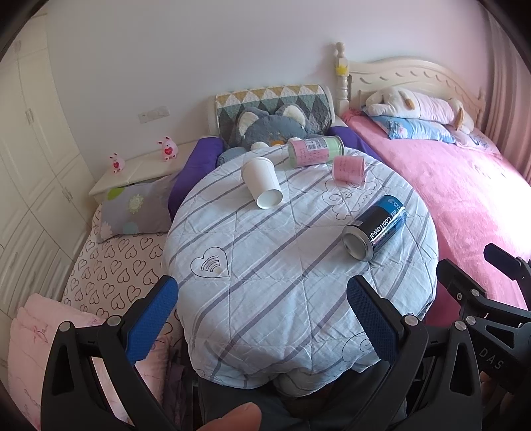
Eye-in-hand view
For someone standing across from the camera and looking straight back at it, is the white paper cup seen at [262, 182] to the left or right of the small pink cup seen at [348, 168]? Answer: Right.
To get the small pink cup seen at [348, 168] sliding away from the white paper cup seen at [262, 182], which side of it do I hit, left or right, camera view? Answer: Left.
